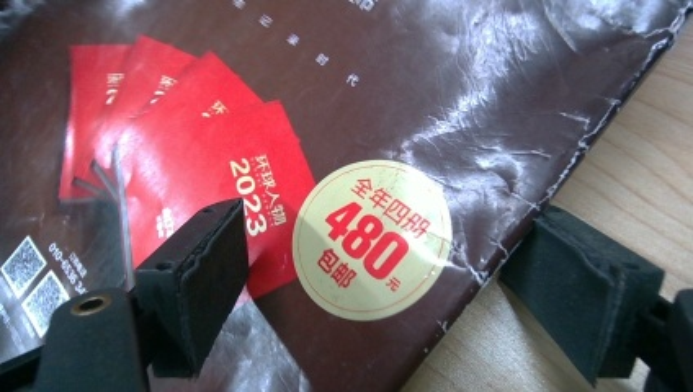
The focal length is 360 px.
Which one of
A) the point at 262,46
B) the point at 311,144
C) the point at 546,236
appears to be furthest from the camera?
the point at 262,46

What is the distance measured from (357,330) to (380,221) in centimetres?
2.5

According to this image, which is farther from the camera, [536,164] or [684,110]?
[684,110]

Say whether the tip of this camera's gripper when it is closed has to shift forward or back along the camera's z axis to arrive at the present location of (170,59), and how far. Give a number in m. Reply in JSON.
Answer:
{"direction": "forward", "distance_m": 0.026}

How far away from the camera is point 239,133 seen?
0.355 feet

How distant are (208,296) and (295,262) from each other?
0.02 meters

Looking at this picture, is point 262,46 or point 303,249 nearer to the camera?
point 303,249

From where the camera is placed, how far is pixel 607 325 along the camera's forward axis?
0.06m

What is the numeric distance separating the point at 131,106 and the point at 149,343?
0.352 feet

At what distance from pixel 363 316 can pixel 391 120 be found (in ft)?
0.17

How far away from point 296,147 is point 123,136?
7.2cm

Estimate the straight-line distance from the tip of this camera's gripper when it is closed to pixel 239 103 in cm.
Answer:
5.6

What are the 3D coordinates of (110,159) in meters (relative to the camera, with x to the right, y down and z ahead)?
(-0.083, -0.013, 0.125)

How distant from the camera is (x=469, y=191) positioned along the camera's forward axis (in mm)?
81

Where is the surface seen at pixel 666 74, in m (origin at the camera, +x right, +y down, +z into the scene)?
(0.107, -0.041, 0.118)

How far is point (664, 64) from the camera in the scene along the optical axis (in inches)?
4.72

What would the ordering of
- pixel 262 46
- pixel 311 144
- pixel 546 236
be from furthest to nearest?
pixel 262 46 > pixel 311 144 > pixel 546 236

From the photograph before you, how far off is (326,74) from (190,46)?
0.07m

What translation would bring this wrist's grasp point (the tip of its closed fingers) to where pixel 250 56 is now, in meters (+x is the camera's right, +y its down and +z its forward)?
(-0.042, -0.055, 0.010)

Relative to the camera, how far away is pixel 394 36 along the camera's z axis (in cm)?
10.4

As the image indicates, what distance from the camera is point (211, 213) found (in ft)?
0.27

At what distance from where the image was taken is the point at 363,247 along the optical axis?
0.08 m

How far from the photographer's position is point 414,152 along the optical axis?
3.52 inches

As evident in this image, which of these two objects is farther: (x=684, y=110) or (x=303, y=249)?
(x=684, y=110)

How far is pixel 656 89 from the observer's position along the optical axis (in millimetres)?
117

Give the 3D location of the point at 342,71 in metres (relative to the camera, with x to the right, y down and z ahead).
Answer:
(-0.001, -0.037, 0.105)

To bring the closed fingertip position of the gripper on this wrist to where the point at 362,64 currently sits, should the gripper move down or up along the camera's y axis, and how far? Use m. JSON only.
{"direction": "up", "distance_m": 0.045}
